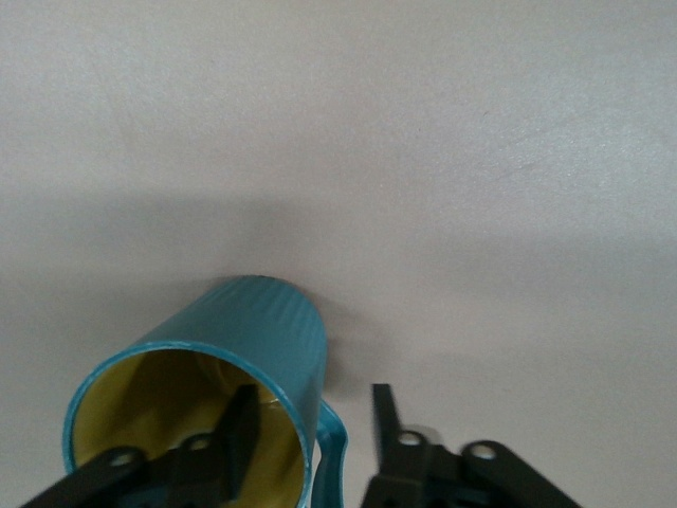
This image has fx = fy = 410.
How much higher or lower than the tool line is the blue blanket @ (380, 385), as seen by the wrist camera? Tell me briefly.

I can't answer that: there isn't a blue blanket in the photo.

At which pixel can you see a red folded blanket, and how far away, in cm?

I can't see the red folded blanket here.

